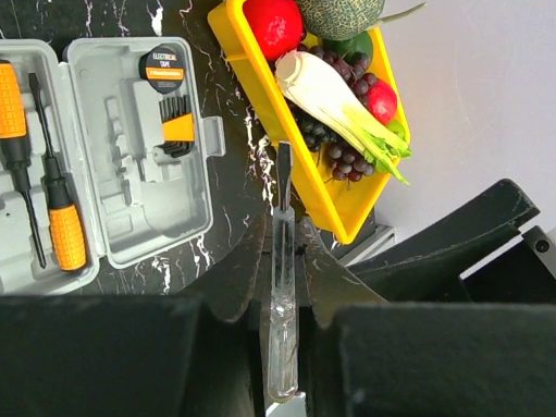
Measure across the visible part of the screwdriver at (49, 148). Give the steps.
Actual size ≈ 15.8 cm
Opposite edges: (35, 74), (73, 268)
Size in pixels = sqrt((73 - 35)^2 + (268 - 74)^2) = 198 px
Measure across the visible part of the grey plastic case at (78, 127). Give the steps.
Actual size ≈ 20.1 cm
Opposite edges: (77, 41), (82, 285)
Size in pixels = sqrt((82 - 77)^2 + (285 - 41)^2) = 244 px
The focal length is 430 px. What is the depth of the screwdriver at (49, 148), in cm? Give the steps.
Depth = focal length * actual size / size in pixels = 430 * 15.8 / 198 = 34.3 cm
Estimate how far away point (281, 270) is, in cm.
11.9
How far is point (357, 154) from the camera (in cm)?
61.4
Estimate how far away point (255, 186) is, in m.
0.542
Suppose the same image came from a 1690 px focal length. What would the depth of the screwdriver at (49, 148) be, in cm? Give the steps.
Depth = focal length * actual size / size in pixels = 1690 * 15.8 / 198 = 134.9 cm
